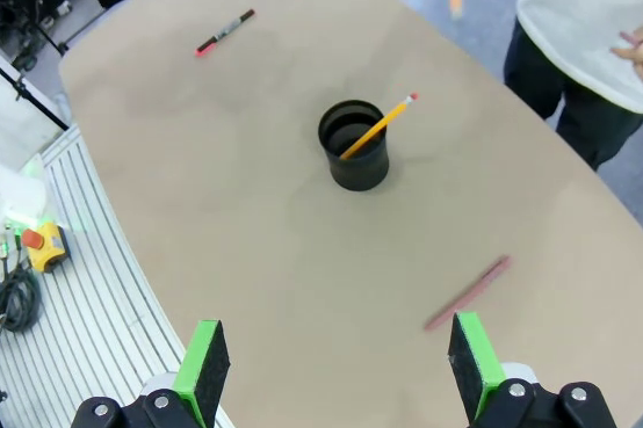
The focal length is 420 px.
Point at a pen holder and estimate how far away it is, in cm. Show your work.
Location: (348, 118)
Edges: (345, 101), (365, 189)
Span in pixels = √((365 - 345)² + (189 - 101)²) = 90 px
Actual span ≈ 11.9 cm
Depth = focal length · actual span / span in pixels = 420 · 11.9 / 90 = 55.5 cm
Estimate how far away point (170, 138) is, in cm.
65.3
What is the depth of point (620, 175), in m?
1.400
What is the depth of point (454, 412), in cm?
45.5
